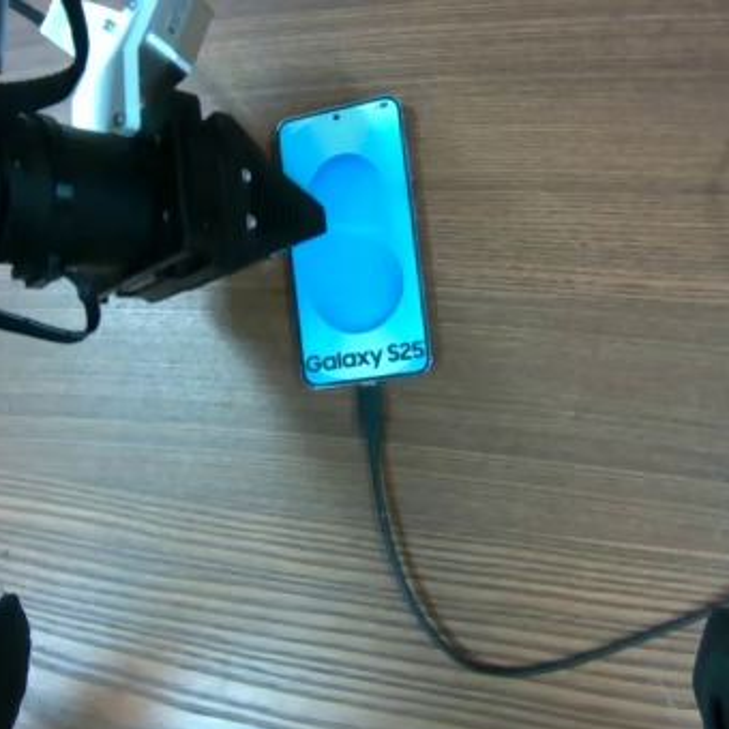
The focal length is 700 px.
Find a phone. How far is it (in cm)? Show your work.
Position in the image: (341, 142)
Edge pixels: (336, 109), (370, 381)
Size in the image = sqrt((370 - 336)^2 + (381 - 109)^2) = 274 px
Actual size ≈ 14.6 cm
Distance from the camera = focal length * actual size / size in the image = 700 * 14.6 / 274 = 37.3 cm
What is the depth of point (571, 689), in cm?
34.0
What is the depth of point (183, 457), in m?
0.39
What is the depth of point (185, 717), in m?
0.39
